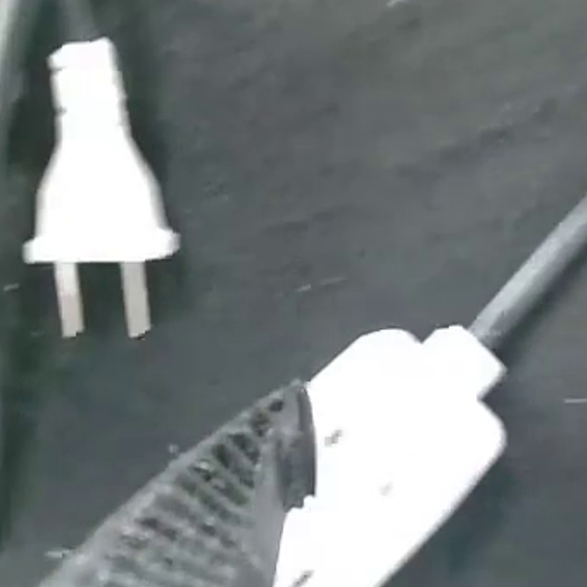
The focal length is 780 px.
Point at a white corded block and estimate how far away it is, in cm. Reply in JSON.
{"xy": [411, 435], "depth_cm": 13.0}
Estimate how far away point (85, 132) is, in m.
0.14
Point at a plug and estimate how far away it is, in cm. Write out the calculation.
Pixel: (100, 206)
Opposite edges: (37, 212), (150, 174)
Apparent span = √((150 − 37)² + (212 − 174)²) = 119 px
Real span ≈ 2.1 cm
Depth = focal length × real span ÷ apparent span = 780 × 2.1 ÷ 119 = 13.8 cm
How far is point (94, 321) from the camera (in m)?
0.15
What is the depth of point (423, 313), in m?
0.14
